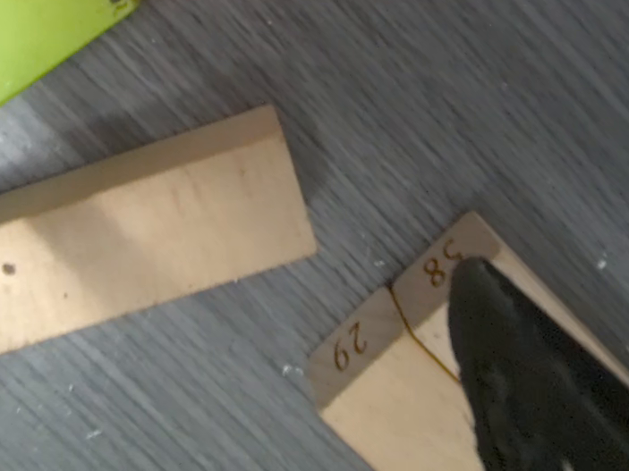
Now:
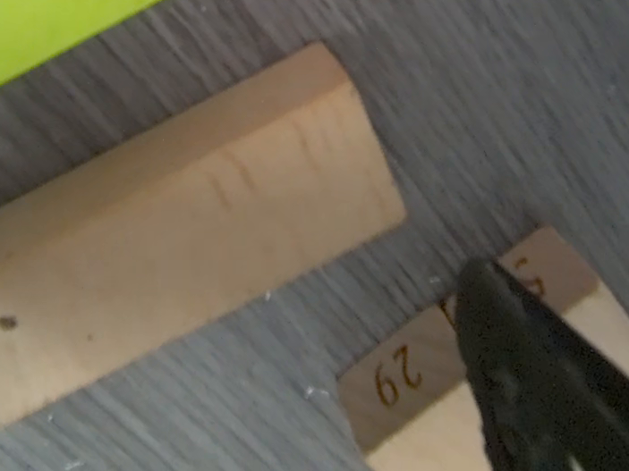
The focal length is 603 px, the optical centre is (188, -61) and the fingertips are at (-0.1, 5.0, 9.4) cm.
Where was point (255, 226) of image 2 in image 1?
[199, 230]
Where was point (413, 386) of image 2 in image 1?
[360, 352]
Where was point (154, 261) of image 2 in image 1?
[123, 233]
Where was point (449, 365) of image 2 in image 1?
[387, 330]
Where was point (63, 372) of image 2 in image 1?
[42, 318]
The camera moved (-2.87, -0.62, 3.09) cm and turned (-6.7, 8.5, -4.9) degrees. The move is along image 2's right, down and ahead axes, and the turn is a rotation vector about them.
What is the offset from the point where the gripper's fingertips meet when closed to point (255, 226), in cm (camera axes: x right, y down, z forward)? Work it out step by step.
Same point in image 1: (199, 230)
Lens distortion: small
Without the rotation = (199, 230) rotated by (6.7, -8.5, 4.9) degrees = (90, 146)
Shift in x = 90 − 255 = -165 px
Pixels from centre = 90 − 188 = -98 px
Depth = (focal length × move right − pixels from centre × move ahead) / shift = (603 × (-2.87) − (-98) × 3.09) / (-165) = (-1730.61 − (-302.82)) / (-165) = -1427.79 / (-165) = 8.7 cm
Right of the camera ≈ 1.0 cm
Down from the camera ≈ 3.9 cm
From the fingertips = (right, down, depth) − fingertips = (1.0, 3.9, 8.7) − (-0.1, 5.0, 9.4) = (1.1, -1.1, -0.7) cm
Is that point where the fingertips would close? maybe
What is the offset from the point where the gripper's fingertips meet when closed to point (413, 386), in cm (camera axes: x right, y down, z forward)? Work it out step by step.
Same point in image 1: (360, 352)
Lens distortion: small
Without the rotation = (360, 352) rotated by (6.7, -8.5, 4.9) degrees = (229, 255)
Shift in x = 229 − 413 = -184 px
Pixels from centre = 229 − 188 = 41 px
Depth = (focal length × move right − pixels from centre × move ahead) / shift = (603 × (-2.87) − 41 × 3.09) / (-184) = (-1730.61 − 126.69) / (-184) = -1857.3 / (-184) = 10.1 cm
Right of the camera ≈ 3.8 cm
Down from the camera ≈ 7.0 cm
From the fingertips = (right, down, depth) − fingertips = (3.8, 7.0, 10.1) − (-0.1, 5.0, 9.4) = (3.9, 2.0, 0.7) cm
Is that point where the fingertips would close? no
